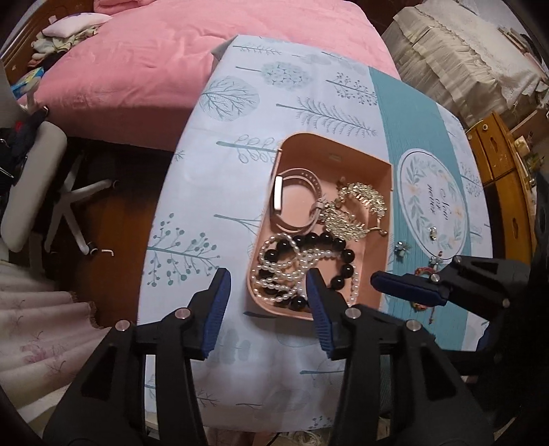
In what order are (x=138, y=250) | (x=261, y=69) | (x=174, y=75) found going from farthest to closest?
(x=138, y=250), (x=174, y=75), (x=261, y=69)

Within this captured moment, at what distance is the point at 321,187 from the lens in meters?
0.241

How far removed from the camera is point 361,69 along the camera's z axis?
35.2 cm

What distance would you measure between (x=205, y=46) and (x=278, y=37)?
0.870ft

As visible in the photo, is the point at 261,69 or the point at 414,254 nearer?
the point at 414,254

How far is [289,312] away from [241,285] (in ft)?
0.182

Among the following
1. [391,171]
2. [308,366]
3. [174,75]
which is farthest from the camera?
[174,75]

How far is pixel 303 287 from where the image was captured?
20.4 centimetres

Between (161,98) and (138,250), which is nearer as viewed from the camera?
(161,98)

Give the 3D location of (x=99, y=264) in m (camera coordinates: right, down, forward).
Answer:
(-0.791, 0.228, 0.727)

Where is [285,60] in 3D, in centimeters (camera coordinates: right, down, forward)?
(3.0, -29.2, 31.8)

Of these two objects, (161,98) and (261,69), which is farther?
(161,98)

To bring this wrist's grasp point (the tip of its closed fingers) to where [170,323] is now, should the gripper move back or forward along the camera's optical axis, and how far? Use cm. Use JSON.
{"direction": "back", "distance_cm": 6.1}

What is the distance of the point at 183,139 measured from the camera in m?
0.238

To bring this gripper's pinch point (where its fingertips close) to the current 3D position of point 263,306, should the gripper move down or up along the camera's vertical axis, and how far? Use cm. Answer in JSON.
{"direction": "down", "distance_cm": 3.7}

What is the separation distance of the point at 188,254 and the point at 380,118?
362 mm

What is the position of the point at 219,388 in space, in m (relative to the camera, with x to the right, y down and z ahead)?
(-0.053, 0.184, 0.164)

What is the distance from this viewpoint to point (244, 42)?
1.072 feet

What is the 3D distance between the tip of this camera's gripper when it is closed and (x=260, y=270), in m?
0.067

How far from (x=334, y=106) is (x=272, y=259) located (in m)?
0.256

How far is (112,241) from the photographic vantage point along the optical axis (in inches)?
30.36

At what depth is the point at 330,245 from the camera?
216 mm

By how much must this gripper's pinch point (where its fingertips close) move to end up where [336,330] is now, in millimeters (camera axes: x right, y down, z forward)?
(27, 11, -59)

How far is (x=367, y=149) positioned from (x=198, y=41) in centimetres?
66.9

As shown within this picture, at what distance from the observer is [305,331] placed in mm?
195

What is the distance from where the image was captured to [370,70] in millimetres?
357

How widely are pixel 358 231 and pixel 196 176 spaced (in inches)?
7.31
